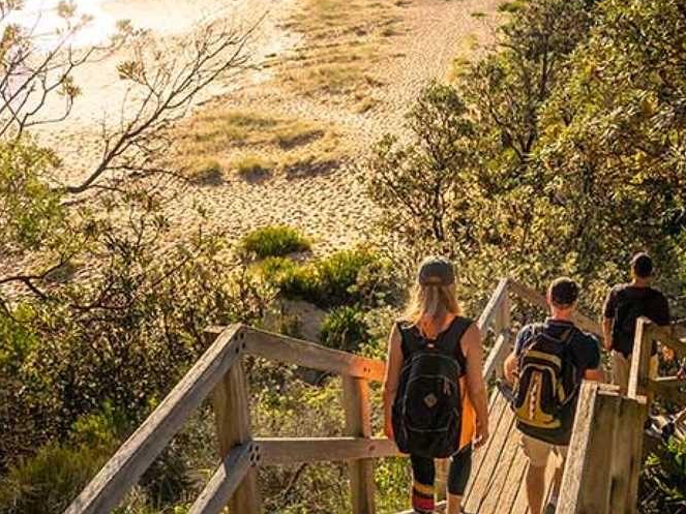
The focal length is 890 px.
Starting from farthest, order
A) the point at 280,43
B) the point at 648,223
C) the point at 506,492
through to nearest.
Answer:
the point at 280,43
the point at 648,223
the point at 506,492

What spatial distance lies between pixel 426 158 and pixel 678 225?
4.11 metres

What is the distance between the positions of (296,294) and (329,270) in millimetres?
837

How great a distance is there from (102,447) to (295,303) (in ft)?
31.6

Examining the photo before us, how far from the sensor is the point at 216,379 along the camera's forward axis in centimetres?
323

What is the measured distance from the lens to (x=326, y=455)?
4.20 metres

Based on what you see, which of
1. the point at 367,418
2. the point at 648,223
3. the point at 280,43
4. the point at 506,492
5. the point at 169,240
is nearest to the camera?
the point at 367,418

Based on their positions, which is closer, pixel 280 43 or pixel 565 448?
pixel 565 448

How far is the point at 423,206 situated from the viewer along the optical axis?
48.2 ft

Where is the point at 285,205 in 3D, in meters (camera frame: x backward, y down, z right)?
(-26.05, -1.51, -1.70)

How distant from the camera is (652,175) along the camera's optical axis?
6.13 metres

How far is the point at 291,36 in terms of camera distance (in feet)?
149

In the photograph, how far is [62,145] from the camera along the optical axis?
31.8 meters

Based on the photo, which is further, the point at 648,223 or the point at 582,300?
the point at 648,223

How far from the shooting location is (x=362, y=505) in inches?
184

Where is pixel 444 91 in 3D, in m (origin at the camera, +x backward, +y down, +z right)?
(-14.88, -2.78, 1.70)

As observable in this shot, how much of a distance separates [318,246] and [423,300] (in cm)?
1812

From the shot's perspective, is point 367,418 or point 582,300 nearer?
point 367,418

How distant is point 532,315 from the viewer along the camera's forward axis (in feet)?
35.5

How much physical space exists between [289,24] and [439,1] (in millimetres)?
9261

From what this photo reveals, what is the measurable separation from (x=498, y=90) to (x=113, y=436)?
1105cm

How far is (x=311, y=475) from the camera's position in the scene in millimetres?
7533

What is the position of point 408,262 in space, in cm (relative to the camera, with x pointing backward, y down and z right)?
(-1403, 8, 103)
